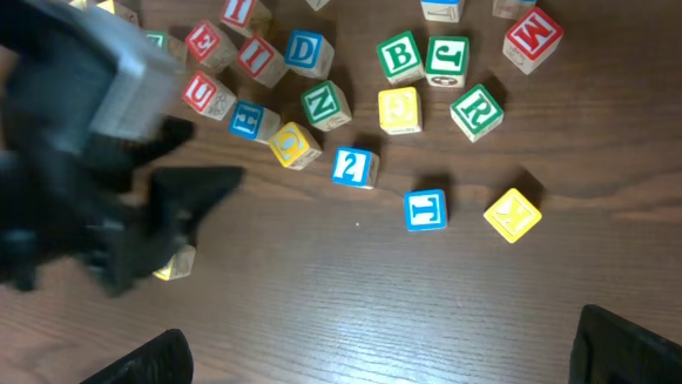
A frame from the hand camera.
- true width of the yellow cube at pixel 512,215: 3.0 centimetres
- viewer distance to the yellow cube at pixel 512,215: 27.9 centimetres
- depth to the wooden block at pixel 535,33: 27.6 centimetres
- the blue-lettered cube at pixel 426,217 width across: 3.2 centimetres
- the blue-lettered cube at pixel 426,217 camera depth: 29.6 centimetres
